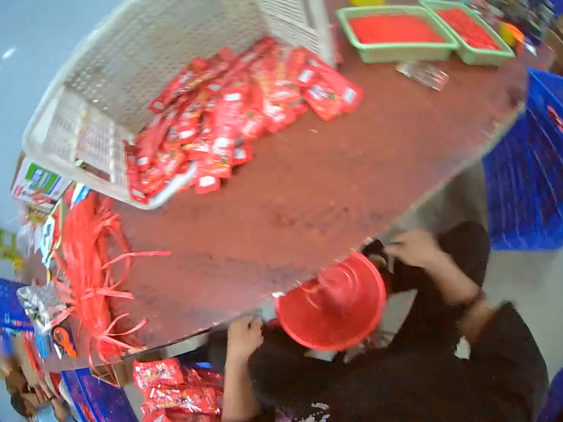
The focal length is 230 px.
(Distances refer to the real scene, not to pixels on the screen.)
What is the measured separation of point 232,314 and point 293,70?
578 millimetres

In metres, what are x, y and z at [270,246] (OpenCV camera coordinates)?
(-0.023, 0.071, 0.464)

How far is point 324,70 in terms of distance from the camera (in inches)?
18.81

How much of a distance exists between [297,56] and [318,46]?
92mm

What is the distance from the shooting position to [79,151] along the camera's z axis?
14.79 inches

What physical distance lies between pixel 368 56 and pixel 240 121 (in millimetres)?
392

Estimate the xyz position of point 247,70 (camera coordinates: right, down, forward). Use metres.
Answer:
(-0.090, -0.372, 0.536)

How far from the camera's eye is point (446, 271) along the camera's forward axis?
32.8 cm

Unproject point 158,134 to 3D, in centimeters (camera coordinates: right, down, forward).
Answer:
(-34.6, -21.1, 56.3)

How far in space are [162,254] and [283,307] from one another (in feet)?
1.030

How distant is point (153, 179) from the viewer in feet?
1.784

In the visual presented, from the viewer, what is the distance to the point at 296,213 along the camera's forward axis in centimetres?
46.2

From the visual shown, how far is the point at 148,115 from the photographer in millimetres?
650

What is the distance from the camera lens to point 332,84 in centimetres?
47.7

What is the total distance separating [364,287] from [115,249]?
72.0 centimetres

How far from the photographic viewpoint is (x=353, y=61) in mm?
530

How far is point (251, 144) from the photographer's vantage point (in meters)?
0.536
